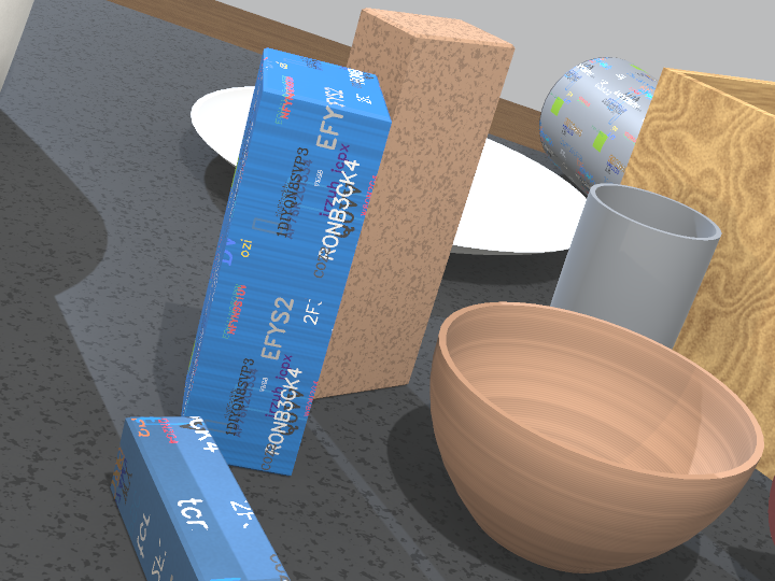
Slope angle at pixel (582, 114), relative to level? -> 73°
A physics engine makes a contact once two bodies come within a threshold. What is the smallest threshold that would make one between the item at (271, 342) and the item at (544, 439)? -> 2.7cm
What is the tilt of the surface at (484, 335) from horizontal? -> 82°
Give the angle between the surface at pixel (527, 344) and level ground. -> 78°
